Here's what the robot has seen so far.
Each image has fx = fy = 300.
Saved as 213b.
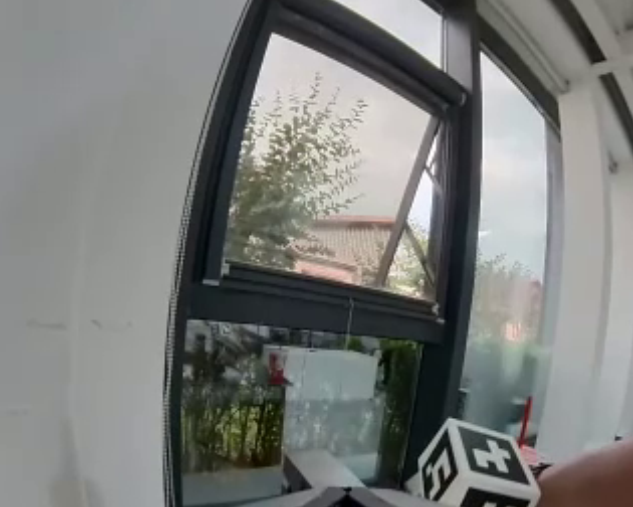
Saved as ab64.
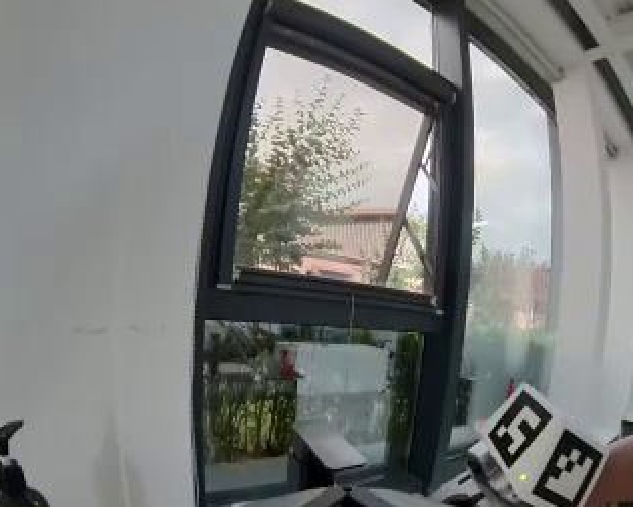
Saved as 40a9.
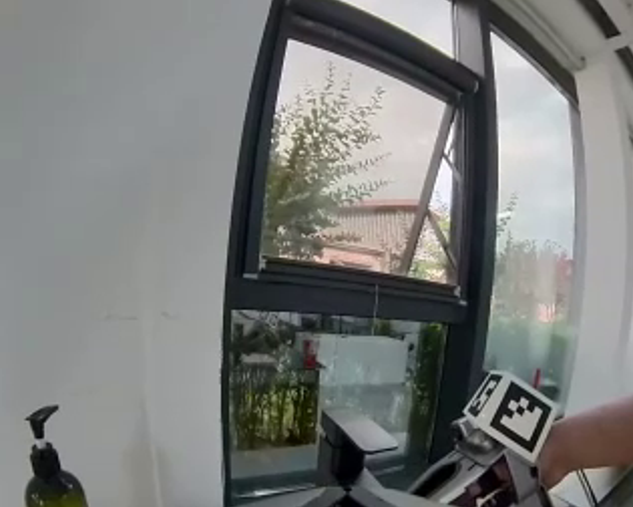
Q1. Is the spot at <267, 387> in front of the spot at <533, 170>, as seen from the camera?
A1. yes

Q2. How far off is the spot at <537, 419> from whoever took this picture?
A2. 20.5cm

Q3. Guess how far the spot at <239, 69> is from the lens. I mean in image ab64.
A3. 72.9cm

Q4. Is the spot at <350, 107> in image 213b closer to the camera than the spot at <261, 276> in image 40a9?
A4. no

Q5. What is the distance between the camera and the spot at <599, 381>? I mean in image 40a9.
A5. 96.7cm

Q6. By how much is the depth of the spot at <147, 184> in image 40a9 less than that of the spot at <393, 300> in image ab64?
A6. 45.4cm

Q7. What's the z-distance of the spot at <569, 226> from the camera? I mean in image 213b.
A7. 125.8cm

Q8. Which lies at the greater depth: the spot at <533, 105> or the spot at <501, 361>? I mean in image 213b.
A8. the spot at <533, 105>

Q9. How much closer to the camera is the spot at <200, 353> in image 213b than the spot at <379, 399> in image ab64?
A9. 24.3cm

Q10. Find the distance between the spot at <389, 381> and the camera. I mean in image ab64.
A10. 99.9cm

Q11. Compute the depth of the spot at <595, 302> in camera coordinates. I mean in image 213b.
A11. 105.5cm

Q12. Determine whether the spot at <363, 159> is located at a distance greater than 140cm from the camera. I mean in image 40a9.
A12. no

